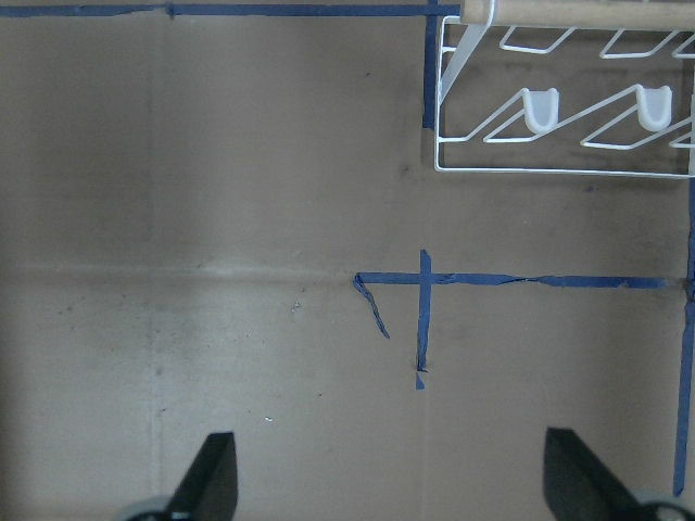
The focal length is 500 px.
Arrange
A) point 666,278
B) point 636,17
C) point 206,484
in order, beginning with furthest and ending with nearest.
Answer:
point 666,278 → point 636,17 → point 206,484

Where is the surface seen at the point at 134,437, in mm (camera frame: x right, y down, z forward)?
(-206, 169, 469)

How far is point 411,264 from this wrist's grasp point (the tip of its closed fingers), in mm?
304

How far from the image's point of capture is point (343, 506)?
46.8 centimetres

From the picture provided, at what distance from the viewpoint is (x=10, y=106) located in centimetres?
45.7

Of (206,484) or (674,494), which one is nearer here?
(206,484)

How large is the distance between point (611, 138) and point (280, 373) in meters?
0.37

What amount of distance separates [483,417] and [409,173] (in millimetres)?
233

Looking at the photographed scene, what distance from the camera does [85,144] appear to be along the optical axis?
457mm

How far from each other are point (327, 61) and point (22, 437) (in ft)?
1.49

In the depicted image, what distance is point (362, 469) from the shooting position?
0.47 meters

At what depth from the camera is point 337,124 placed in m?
0.45

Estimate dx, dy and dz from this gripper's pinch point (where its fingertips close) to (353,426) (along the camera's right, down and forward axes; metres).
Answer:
(-0.011, 0.096, 0.305)

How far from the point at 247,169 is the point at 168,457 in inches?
10.95

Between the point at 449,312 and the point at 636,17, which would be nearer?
the point at 636,17

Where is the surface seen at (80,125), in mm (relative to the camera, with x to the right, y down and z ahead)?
(-249, -120, 456)

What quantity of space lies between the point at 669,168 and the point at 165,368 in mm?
491

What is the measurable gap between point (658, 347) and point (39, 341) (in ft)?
1.87

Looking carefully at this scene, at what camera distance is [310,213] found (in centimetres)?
45.6

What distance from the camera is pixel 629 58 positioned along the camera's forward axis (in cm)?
44.2

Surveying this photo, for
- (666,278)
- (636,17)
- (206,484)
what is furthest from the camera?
(666,278)

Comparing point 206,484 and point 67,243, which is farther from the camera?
point 67,243

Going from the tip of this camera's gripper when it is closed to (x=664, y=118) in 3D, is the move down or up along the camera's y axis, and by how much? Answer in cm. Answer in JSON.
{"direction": "up", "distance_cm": 14.0}

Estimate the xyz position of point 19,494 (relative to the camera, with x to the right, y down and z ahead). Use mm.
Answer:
(-320, 227, 475)

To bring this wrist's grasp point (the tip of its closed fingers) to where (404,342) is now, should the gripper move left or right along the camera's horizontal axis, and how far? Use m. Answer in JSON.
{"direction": "right", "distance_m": 0.036}

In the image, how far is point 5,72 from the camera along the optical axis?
455mm

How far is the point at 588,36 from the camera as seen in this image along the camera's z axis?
0.44 meters
